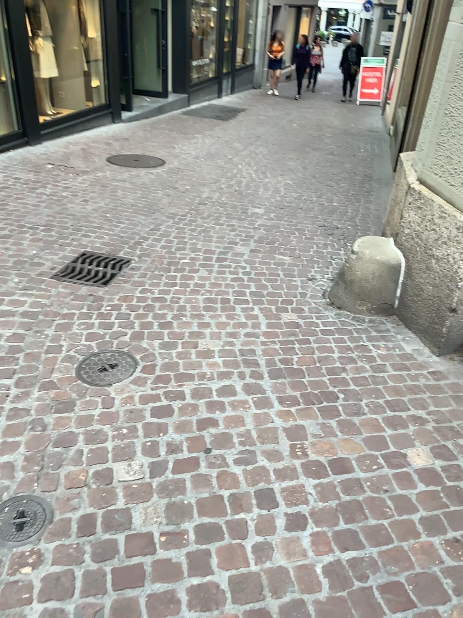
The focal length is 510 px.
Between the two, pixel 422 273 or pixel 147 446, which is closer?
pixel 147 446

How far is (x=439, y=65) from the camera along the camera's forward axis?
8.75 feet

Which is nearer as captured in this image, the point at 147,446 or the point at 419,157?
the point at 147,446

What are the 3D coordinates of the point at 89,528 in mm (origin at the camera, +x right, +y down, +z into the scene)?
(-467, 748, 1694)

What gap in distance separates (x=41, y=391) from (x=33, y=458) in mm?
438

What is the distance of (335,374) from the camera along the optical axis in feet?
8.24

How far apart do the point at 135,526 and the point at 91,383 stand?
85 centimetres

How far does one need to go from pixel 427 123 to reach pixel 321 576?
2.29 m

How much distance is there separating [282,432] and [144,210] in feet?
10.0

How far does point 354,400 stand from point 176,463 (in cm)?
87

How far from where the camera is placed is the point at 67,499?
179 centimetres

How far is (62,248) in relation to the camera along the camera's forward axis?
3.84 m

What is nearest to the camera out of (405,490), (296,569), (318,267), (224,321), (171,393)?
(296,569)

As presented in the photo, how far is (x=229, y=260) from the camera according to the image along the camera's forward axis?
3777 mm

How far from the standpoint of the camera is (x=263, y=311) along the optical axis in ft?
10.1

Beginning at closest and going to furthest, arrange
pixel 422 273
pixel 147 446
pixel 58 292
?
1. pixel 147 446
2. pixel 422 273
3. pixel 58 292

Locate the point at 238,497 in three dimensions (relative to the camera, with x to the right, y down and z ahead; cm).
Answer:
(3, 69, 182)

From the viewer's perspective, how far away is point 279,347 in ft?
8.91

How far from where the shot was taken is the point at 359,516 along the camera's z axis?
177cm

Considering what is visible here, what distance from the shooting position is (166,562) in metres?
1.59

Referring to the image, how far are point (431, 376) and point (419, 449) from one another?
0.55 meters

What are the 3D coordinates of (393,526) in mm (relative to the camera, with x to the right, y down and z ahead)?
(550, 757, 1733)

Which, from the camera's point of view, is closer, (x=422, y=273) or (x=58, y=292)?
(x=422, y=273)
